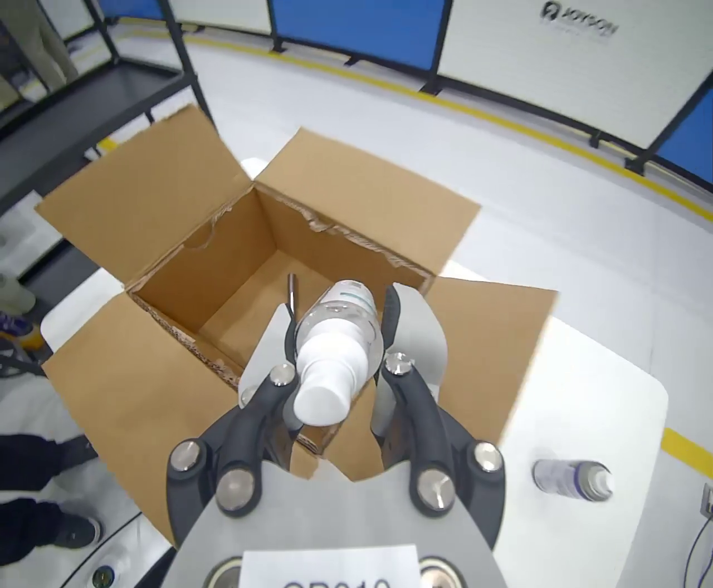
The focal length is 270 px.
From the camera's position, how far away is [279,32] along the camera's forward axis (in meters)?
2.177

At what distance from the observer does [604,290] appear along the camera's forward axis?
3.999 ft

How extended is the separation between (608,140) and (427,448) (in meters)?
2.570

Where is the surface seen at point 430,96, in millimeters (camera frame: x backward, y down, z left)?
(-1960, -1565, -640)

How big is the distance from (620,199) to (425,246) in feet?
6.625

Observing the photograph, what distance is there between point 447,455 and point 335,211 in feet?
1.100

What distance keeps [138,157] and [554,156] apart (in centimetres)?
224.7

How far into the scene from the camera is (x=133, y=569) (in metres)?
0.499

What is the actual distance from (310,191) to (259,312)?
22.0 cm

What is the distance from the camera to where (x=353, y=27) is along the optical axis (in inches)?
73.92

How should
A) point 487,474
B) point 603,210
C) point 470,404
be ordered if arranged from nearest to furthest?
point 487,474
point 470,404
point 603,210

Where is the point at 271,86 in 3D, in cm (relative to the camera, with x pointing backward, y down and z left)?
(-203.9, -170.7, 61.6)

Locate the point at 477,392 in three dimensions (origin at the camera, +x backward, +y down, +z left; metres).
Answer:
(-0.222, 0.080, -0.108)

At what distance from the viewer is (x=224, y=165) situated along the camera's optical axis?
14.60 inches

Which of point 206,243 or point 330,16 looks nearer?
point 206,243

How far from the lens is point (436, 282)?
0.310 m

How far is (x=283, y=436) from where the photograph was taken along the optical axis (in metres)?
0.081

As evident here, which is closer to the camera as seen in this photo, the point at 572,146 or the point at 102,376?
the point at 102,376

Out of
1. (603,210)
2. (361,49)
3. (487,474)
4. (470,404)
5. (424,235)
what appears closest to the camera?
(487,474)

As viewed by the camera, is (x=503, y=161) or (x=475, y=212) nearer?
(x=475, y=212)

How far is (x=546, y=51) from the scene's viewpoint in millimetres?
1424

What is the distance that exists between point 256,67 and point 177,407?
2962mm

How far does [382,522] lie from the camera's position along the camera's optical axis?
0.171 ft
